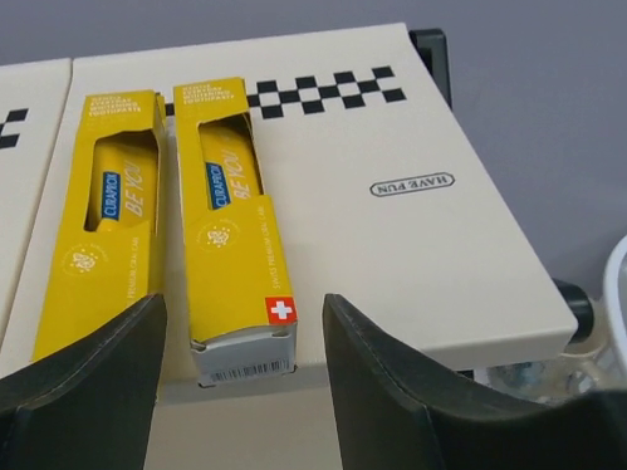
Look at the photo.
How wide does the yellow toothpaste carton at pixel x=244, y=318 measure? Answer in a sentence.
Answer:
The width across the yellow toothpaste carton at pixel x=244, y=318 works out to 1.4 inches.
